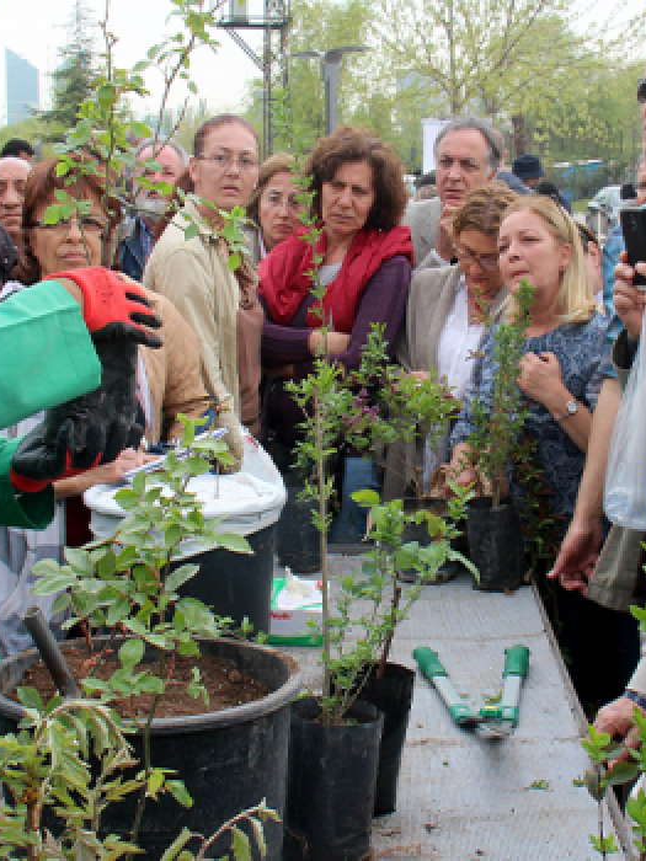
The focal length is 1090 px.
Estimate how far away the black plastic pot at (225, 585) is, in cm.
266.8
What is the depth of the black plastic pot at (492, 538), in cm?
379.9
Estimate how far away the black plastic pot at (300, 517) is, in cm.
395.3
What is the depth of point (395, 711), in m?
2.42
